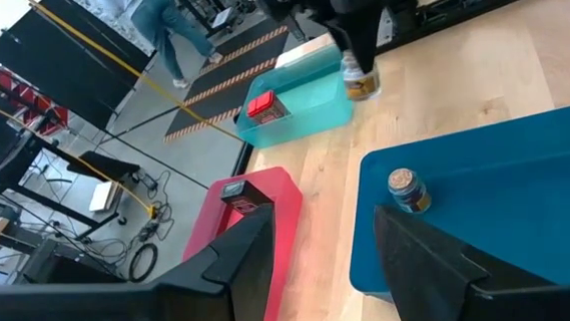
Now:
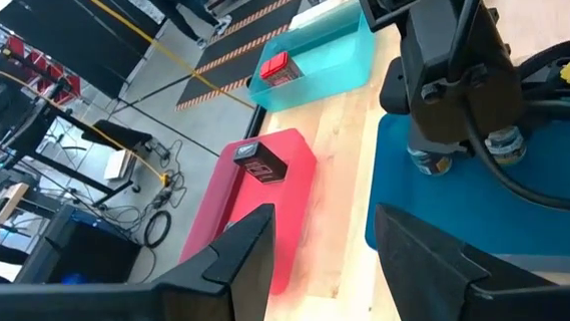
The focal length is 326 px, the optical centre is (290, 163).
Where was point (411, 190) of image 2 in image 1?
hidden
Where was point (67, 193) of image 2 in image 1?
[49, 226]
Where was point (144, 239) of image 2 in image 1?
[129, 273]
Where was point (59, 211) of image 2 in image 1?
[40, 246]
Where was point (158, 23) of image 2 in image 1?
[148, 56]
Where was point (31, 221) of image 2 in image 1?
[9, 257]
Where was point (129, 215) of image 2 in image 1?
[114, 248]
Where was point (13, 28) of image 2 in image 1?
[1, 61]
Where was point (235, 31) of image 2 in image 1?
[224, 63]
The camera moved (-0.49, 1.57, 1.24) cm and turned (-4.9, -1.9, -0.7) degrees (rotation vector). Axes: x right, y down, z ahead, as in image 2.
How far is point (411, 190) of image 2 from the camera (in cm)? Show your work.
Match in image 1: hidden, so can't triangulate
Depth ≈ 42.1 cm
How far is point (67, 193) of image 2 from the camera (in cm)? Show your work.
Match in image 1: (49, 226)
Lens distortion: small
With the camera's turn undone = (49, 226) rotated by (4.9, 1.9, 0.7) degrees = (68, 194)
Parallax in x = 68 - 67 = 1 px, too small to triangulate
Depth ≈ 313.5 cm
